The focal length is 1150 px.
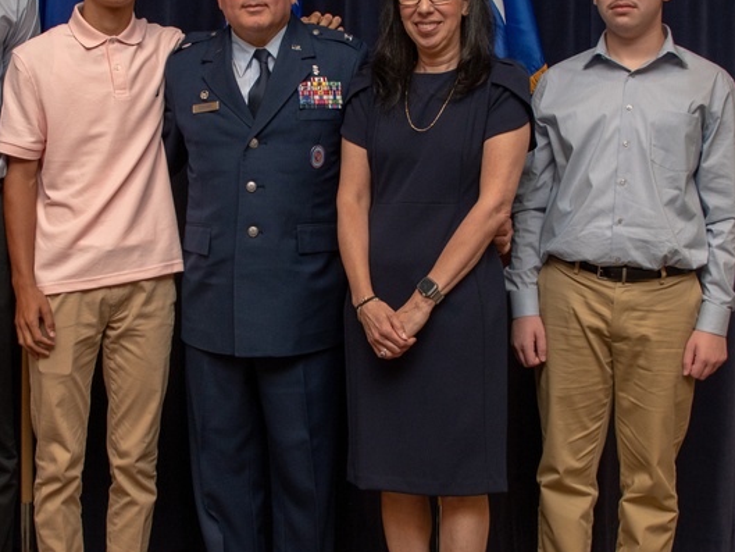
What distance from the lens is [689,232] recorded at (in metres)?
2.66

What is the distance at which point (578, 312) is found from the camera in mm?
2704

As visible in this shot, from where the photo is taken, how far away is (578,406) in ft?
9.02

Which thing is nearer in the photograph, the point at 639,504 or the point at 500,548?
the point at 639,504

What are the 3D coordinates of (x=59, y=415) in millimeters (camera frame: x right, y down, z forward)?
(-724, 327, 2663)

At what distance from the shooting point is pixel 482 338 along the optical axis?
2532 mm

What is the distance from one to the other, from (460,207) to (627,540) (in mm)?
927

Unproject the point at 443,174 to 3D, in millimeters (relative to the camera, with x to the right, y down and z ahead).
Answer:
(163, -218, 2501)

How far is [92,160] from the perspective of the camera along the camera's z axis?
2611 millimetres

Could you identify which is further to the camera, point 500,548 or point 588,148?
point 500,548

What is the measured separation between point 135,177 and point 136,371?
0.46 meters

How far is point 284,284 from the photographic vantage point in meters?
2.59

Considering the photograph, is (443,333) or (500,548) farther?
(500,548)

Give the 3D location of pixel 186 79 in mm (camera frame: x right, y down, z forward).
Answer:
(-421, -458, 2659)

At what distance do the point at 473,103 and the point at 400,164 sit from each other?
20cm

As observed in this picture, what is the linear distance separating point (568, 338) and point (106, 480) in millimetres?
1509

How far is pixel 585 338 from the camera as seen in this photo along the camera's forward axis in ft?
8.91

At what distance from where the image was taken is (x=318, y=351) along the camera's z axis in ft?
8.76

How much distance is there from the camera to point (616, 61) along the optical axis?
271 centimetres

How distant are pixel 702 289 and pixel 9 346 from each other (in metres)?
1.63

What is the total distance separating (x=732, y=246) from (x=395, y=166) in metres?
0.81
